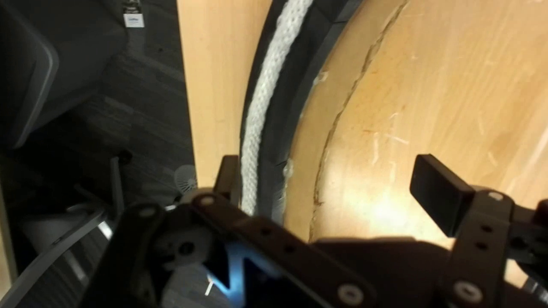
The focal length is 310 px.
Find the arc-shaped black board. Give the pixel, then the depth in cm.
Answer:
(283,106), 29.3 cm

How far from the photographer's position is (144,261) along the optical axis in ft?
0.275

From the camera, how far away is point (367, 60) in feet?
0.904

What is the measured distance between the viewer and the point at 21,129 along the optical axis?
42.91 inches

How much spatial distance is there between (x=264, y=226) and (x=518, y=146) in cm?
35.0

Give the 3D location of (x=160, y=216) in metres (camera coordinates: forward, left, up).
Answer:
(0.102, 0.037, -0.020)

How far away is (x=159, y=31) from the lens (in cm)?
135.0

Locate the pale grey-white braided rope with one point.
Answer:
(263,98)

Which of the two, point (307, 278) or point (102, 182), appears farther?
point (102, 182)

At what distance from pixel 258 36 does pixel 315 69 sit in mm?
112

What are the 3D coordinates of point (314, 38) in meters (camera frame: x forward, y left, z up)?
(0.257, -0.032, 0.096)

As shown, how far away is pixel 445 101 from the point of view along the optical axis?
0.326 metres

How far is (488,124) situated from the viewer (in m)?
0.326

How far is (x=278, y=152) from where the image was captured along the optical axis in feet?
1.062

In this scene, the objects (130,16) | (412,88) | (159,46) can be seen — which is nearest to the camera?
(412,88)

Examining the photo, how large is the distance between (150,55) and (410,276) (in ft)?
5.055

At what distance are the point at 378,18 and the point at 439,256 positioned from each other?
21.4 centimetres

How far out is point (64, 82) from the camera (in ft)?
3.603

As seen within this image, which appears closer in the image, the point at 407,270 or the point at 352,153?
the point at 407,270
